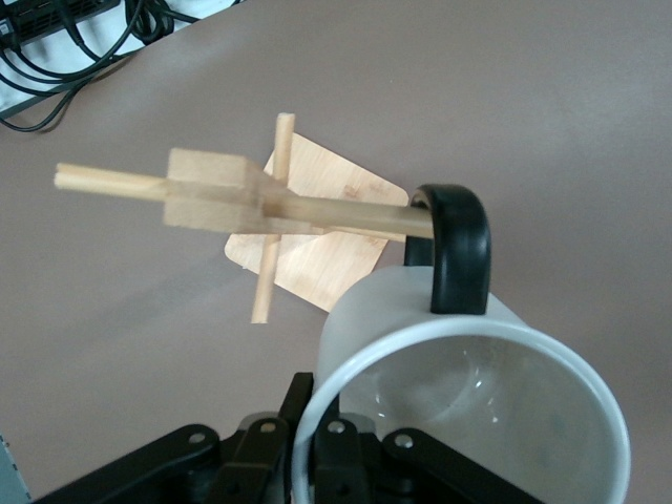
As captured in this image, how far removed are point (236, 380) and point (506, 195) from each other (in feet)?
1.245

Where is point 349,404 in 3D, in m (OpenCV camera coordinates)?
(0.005, 0.073, 0.201)

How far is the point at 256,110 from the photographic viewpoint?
0.467 m

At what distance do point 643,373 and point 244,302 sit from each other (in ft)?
1.530

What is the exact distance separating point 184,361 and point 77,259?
6.99 inches

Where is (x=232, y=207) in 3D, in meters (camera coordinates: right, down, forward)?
(-0.035, -0.016, 0.133)

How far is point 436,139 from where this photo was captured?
46.0cm

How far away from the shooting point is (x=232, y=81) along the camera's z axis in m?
0.467

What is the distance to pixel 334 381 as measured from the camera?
0.115m

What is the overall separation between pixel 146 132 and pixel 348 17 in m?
0.268

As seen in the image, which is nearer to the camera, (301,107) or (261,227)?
(261,227)

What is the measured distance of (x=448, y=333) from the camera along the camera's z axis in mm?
113

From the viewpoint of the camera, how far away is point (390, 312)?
0.433 ft

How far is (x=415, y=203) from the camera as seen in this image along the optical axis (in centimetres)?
15.6

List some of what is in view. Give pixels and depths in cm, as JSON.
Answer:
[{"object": "rack", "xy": [314, 221], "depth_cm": 15.7}, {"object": "black handle", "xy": [457, 248], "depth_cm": 11.6}, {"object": "cup", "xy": [471, 421], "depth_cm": 19.1}]

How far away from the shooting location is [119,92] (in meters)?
0.473

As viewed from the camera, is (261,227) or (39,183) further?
(39,183)

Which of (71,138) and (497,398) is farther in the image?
(71,138)
